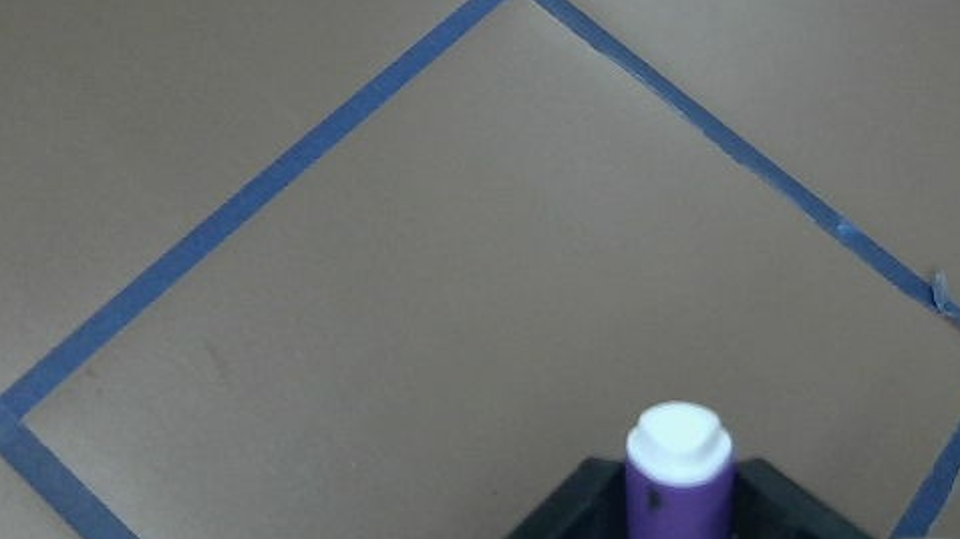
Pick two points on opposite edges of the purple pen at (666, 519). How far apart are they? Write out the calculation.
Physical size ≈ 1.4 cm
Edges: (628, 519), (729, 519)
Apparent size = 729 - 628 = 101 px
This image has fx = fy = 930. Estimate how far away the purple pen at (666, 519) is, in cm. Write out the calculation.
Depth = focal length · physical size / apparent size = 930 · 1.4 / 101 = 12.9 cm
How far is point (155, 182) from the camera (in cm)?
32.3
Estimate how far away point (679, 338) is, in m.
0.331
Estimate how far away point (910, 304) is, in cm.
35.2
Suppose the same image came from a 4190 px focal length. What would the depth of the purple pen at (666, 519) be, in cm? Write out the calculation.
Depth = focal length · physical size / apparent size = 4190 · 1.4 / 101 = 58.1 cm
